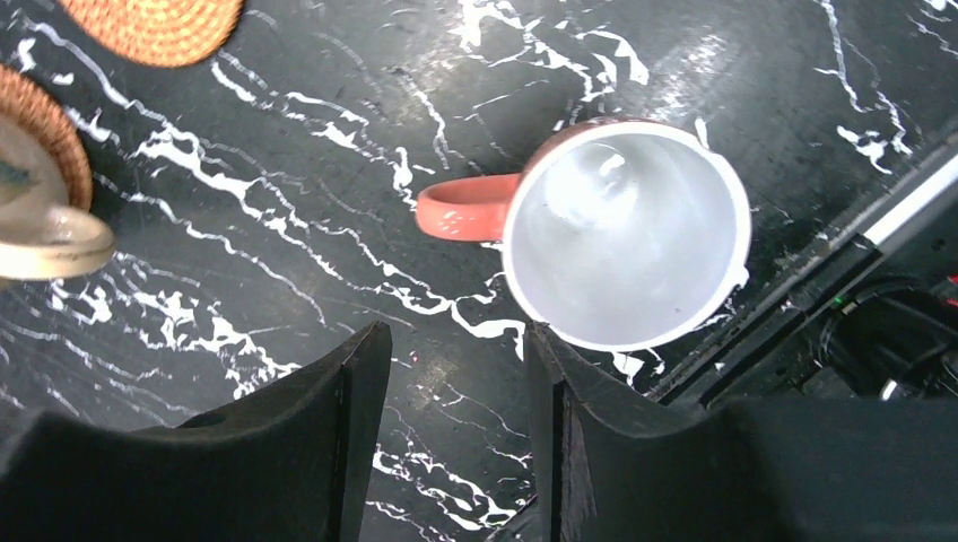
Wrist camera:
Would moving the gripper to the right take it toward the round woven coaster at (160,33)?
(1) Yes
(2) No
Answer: 2
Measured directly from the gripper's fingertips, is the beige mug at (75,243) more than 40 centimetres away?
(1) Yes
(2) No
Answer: 2
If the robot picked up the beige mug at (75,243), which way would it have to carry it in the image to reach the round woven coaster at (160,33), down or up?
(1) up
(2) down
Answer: 1
